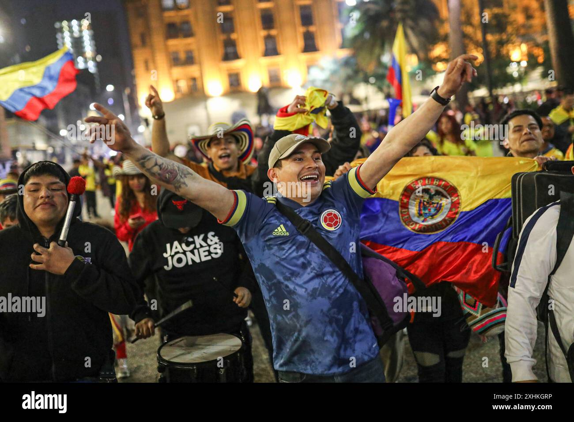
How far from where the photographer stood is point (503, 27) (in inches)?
1046

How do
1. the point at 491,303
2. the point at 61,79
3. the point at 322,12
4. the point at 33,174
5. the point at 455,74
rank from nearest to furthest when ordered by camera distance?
the point at 455,74, the point at 33,174, the point at 491,303, the point at 61,79, the point at 322,12

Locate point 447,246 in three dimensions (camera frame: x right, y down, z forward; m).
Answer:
(1.27, 0.28, 3.96)

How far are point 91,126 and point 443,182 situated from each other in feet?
9.13

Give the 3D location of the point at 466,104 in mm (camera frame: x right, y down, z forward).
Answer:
(5417, -3210, 15062)

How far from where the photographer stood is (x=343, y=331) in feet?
8.76

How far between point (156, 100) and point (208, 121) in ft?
152

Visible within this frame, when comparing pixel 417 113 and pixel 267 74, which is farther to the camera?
pixel 267 74

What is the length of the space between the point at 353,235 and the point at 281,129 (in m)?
1.65

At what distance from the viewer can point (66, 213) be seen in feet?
9.28

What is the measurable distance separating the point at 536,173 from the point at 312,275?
5.00 feet

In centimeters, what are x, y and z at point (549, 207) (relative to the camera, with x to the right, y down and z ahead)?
(138, -2, 263)

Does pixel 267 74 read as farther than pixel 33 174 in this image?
Yes

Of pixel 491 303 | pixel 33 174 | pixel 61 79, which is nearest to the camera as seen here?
pixel 33 174

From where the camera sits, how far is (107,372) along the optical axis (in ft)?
9.75

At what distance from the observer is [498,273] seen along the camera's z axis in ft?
12.1

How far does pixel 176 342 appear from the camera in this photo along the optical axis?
3.55 m

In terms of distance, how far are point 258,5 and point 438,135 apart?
47.3m

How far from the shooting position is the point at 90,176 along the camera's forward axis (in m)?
14.5

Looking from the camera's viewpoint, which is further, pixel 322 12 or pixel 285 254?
pixel 322 12

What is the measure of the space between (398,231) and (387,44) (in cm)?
3336

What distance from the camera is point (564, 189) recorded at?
2863 millimetres

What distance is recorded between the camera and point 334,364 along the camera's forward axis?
8.66 feet
